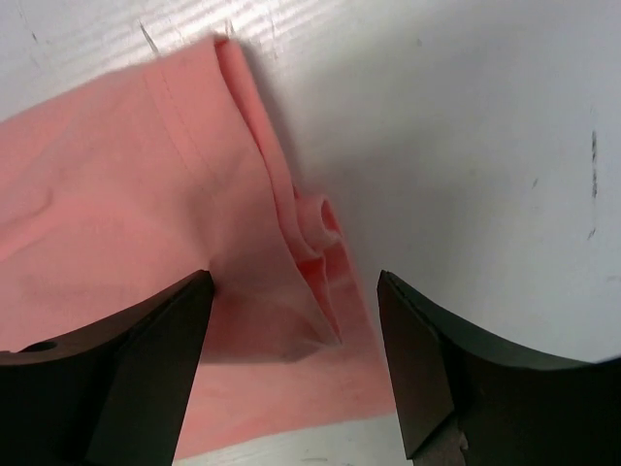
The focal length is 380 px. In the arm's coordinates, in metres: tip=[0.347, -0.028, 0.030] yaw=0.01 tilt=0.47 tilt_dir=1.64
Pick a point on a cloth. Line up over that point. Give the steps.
Cloth: pixel (310, 228)
Spot straight below the gripper: (294, 281)
Offset right in the picture ≈ 0.006 m
Offset up in the picture ≈ 0.022 m
Picture right, in the arm's axes = (cos(yaw), sin(yaw)) = (cos(0.01), sin(0.01)) = (1.000, 0.010)
Picture up, in the arm's axes = (-sin(yaw), cos(yaw)) = (-0.010, 1.000)
Move = offset right · picture right + offset up · picture up = 0.006 · (1.000, 0.010) + 0.022 · (-0.010, 1.000) = (0.006, 0.022) m
Target = tip + move = (0.347, -0.028) + (0.006, 0.022) = (0.353, -0.006) m
Length of the move = √(0.006² + 0.022²) = 0.023 m
Already lined up (within 0.02 m)? 0.023 ≥ 0.02, so no
